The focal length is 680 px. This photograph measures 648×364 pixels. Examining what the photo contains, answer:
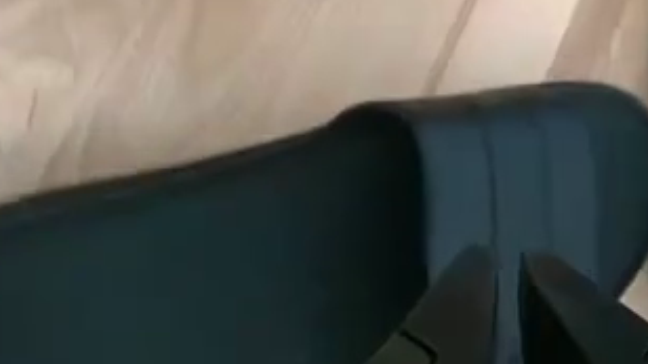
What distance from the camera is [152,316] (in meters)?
0.203

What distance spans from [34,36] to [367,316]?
0.126 meters

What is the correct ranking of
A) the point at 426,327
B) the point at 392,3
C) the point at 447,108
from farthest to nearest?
the point at 392,3 → the point at 447,108 → the point at 426,327

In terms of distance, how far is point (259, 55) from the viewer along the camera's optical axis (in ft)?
0.716

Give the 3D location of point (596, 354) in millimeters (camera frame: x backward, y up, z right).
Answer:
(-68, -18, 28)

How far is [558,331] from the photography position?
3.08 inches

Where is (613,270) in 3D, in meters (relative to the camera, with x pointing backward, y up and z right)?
(-0.236, -0.033, 0.105)

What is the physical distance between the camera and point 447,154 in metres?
0.192

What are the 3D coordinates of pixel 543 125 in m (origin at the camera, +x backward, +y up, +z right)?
(-0.210, 0.018, 0.071)

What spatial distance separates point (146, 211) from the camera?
202mm

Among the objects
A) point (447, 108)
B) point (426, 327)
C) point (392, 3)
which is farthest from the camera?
point (392, 3)

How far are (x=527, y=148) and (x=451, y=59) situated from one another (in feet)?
0.173

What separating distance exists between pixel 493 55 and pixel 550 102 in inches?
1.63

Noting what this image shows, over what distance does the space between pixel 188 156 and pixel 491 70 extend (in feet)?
0.373

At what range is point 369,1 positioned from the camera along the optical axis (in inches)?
9.07

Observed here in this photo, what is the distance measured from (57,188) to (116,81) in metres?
0.033

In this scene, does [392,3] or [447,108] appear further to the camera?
[392,3]

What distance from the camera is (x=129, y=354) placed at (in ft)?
0.660

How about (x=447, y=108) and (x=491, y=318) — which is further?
(x=447, y=108)

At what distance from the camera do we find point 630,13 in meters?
0.274

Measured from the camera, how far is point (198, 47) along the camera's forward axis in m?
0.211

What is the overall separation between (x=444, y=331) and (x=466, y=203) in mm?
124

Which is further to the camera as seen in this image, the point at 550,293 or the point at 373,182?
the point at 373,182
